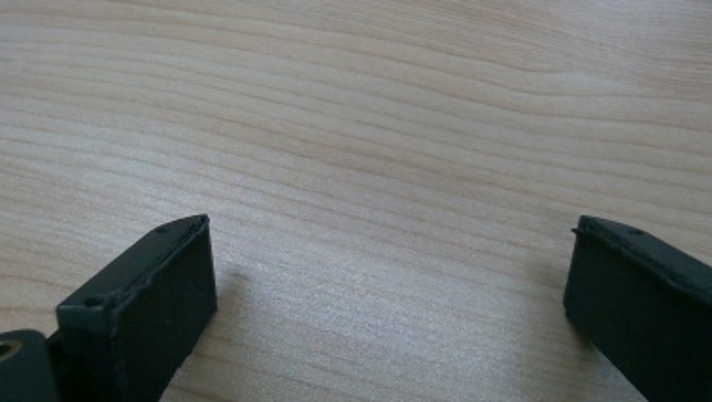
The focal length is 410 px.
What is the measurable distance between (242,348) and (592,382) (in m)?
0.08

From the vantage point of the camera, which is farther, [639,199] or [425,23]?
[425,23]

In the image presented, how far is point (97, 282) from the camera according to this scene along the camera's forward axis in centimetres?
6.0

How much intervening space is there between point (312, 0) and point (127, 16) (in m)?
0.07

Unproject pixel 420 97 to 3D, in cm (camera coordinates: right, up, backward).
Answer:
(2.0, 3.3, -13.1)

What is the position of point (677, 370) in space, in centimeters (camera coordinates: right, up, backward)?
(4.8, -2.5, -6.1)

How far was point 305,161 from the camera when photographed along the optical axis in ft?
0.40

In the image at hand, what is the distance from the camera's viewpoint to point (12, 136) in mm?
125

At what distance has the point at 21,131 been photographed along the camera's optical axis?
126mm

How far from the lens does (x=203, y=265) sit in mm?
80

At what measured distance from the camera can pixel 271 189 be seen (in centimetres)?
11.6

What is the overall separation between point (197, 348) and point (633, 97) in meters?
0.15

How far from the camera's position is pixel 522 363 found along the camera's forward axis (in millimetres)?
95

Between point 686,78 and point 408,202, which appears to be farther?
point 686,78

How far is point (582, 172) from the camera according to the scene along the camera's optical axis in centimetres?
11.9

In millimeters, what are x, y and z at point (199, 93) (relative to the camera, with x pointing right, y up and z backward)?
(-51, 35, -133)

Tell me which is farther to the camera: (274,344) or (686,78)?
(686,78)

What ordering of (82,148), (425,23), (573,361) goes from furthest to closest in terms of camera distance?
(425,23) > (82,148) > (573,361)

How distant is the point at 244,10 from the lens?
0.495ft

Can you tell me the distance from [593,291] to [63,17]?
0.620ft

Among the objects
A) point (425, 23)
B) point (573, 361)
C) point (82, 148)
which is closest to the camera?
point (573, 361)

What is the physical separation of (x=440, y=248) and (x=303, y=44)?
3.36 inches

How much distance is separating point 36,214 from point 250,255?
63mm
